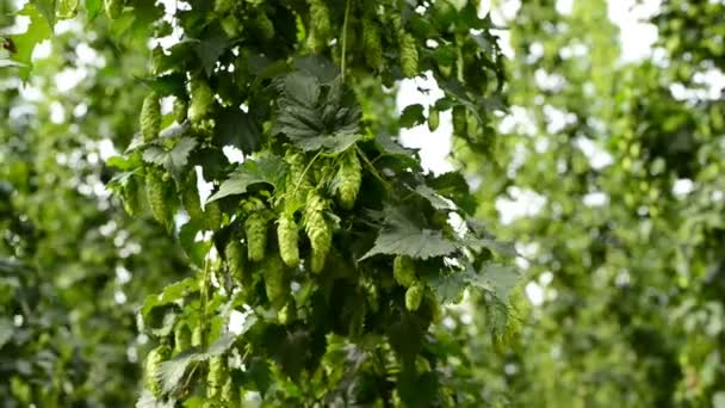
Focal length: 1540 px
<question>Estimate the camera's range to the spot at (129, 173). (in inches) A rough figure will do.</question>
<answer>49 inches</answer>
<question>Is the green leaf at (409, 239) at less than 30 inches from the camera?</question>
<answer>no</answer>
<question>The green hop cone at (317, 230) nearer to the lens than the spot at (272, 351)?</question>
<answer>yes</answer>
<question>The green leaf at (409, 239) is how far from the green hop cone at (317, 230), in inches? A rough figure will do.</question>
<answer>3 inches</answer>
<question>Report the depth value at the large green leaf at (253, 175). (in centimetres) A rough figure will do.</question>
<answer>114 centimetres</answer>
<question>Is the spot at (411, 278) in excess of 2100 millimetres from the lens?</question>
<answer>no</answer>
